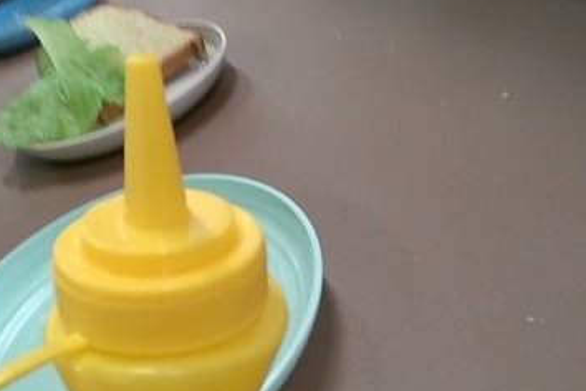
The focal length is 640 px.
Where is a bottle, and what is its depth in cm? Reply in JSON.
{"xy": [171, 297], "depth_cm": 9.7}
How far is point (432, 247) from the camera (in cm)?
29.5
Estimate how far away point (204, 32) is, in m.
0.549
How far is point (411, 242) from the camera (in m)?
0.303
